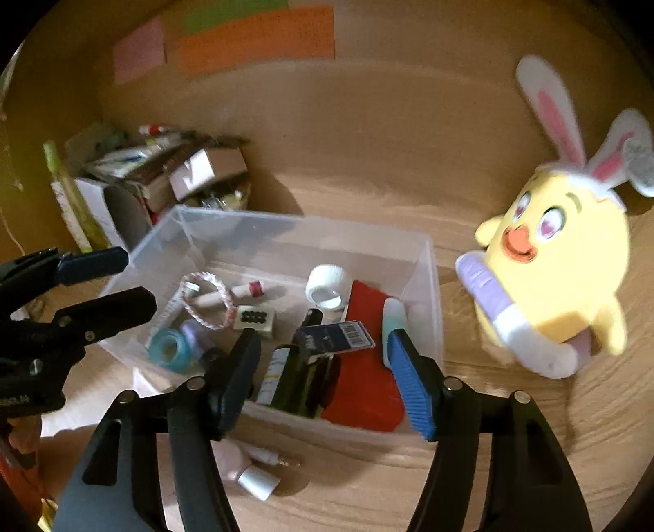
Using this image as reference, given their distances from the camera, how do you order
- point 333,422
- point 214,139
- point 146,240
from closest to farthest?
point 333,422, point 146,240, point 214,139

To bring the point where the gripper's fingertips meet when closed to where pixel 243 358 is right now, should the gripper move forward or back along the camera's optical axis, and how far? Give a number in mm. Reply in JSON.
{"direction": "back", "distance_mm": 41}

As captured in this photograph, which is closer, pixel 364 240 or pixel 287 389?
pixel 287 389

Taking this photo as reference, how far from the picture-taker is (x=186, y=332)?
19.1 cm

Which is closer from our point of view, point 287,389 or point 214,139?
point 287,389

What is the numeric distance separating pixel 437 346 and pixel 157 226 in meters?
0.258

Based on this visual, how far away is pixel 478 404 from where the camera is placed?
0.060 metres

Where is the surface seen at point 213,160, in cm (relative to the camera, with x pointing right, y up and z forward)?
(-11.9, 12.1, 24.0)

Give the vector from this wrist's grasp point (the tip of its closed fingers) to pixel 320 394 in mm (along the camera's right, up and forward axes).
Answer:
(-3, -42, 20)

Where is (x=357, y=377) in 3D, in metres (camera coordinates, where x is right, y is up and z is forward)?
(0.023, -0.069, 0.155)

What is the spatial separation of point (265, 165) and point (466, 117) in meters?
0.241

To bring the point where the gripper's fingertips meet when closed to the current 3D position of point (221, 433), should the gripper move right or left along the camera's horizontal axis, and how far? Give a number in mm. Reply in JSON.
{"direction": "left", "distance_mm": 32}

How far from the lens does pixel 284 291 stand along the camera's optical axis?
0.827 ft

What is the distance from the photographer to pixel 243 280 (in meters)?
0.263

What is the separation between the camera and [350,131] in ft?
0.777

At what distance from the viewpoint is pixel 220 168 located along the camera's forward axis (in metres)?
0.251

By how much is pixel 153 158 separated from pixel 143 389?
24.0 centimetres

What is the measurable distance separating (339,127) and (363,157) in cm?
4.3

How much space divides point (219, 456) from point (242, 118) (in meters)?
0.338

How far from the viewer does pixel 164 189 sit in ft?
0.851

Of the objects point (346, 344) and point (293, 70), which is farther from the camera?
point (293, 70)

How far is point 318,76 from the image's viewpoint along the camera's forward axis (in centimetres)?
20.0

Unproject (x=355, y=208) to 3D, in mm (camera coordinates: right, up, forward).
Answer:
(40, 77, 300)

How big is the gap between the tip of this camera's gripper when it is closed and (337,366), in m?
0.039

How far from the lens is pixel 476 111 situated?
6.84 inches

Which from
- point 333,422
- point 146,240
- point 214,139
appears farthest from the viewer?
point 214,139

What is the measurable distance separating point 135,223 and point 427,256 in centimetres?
33.4
